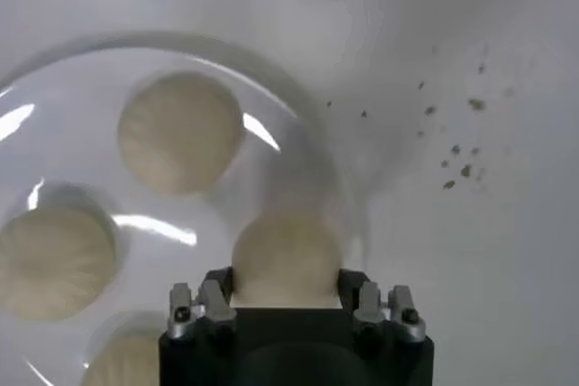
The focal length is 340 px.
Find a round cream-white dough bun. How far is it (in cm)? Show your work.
Location: (181, 121)
Edges: (136, 177), (225, 88)
Span in the image = sqrt((225 - 136)^2 + (177 - 88)^2) = 126 px
Real span: about 10.1 cm
Distance = focal length * real span / span in the image = 340 * 10.1 / 126 = 27.3 cm
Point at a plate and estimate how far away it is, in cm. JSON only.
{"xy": [29, 155], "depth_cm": 26.4}
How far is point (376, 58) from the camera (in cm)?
29.9
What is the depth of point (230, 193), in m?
0.292
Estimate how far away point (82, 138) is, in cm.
27.0
